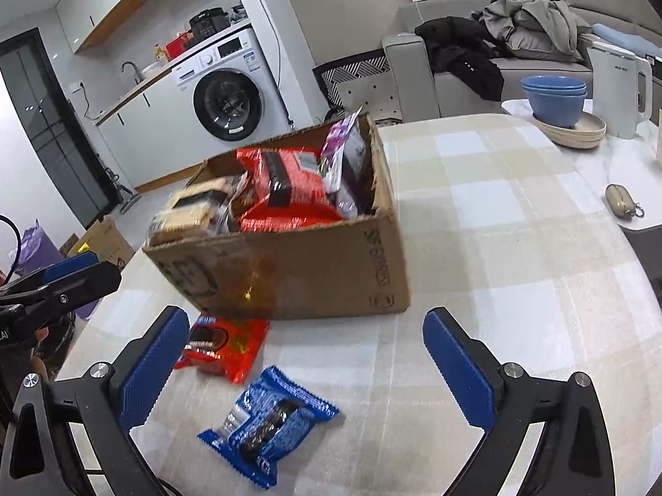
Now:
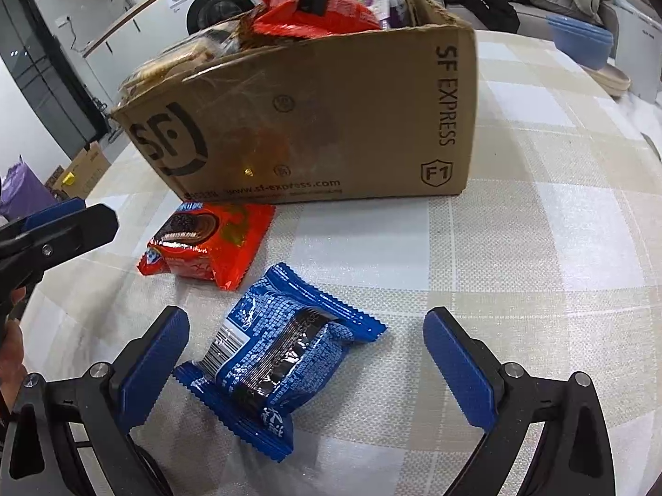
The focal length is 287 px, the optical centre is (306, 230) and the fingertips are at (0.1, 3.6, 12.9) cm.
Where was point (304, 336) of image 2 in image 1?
[283, 415]
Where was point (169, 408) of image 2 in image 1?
[197, 457]
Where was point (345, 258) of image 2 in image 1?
[315, 364]
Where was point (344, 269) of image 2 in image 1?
[314, 371]
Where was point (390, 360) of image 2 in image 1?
[342, 431]
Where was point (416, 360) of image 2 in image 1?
[360, 432]
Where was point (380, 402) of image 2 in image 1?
[334, 457]
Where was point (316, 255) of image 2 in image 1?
[296, 361]
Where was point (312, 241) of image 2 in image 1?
[294, 351]
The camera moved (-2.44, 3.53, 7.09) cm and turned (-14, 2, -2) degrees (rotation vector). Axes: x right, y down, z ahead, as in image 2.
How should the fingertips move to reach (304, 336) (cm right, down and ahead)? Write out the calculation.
Match in image 1: (283, 415)
Lens distortion: too large to triangulate
Estimated depth ≈ 11.7 cm
Right of the camera ≈ -0.1 cm
Down from the camera ≈ 4.5 cm
From the fingertips = (right, down, depth) - fingertips = (-0.1, 4.5, 11.7) - (0.1, 3.6, 12.9) = (-0.2, 0.9, -1.2) cm
Between the fingers? yes
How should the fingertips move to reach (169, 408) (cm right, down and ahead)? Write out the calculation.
Match in image 1: (197, 457)
Lens distortion: too large to triangulate
Estimated depth ≈ 13.6 cm
Right of the camera ≈ -8.4 cm
Down from the camera ≈ 10.9 cm
From the fingertips = (right, down, depth) - fingertips = (-8.4, 10.9, 13.6) - (0.1, 3.6, 12.9) = (-8.5, 7.3, 0.7) cm
Between the fingers? no
